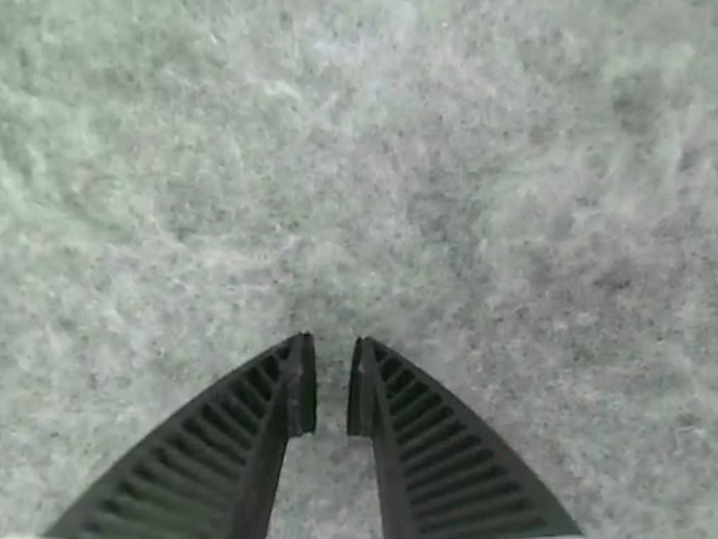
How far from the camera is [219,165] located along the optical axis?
0.12 m

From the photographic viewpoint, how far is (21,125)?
119 mm

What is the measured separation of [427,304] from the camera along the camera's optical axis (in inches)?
5.18

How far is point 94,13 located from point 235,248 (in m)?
0.05

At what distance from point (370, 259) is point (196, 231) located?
1.38 inches

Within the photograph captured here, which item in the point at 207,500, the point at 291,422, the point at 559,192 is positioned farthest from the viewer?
the point at 559,192

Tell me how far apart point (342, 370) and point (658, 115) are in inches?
3.32

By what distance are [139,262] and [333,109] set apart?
4.9cm

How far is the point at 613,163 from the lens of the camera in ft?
0.44

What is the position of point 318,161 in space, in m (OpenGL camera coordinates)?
(-0.008, 0.022, -0.127)

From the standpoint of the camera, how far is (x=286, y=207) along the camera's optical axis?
0.13 metres

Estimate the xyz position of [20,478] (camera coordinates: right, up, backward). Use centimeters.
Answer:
(-6.6, -4.1, -12.4)

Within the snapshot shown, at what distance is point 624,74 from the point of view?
132mm

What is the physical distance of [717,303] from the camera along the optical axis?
0.14 metres

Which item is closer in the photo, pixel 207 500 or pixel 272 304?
pixel 207 500

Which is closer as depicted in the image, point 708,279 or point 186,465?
point 186,465

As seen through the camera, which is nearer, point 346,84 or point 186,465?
point 186,465

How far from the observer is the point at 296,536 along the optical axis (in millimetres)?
132

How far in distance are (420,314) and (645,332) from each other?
49 millimetres

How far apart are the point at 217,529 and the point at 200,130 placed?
0.07m

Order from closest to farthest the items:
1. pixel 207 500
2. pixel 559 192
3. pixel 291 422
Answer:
pixel 207 500 → pixel 291 422 → pixel 559 192

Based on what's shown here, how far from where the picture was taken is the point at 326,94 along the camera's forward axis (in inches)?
4.95

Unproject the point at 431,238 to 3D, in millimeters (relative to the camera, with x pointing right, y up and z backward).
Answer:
(15, 6, -131)
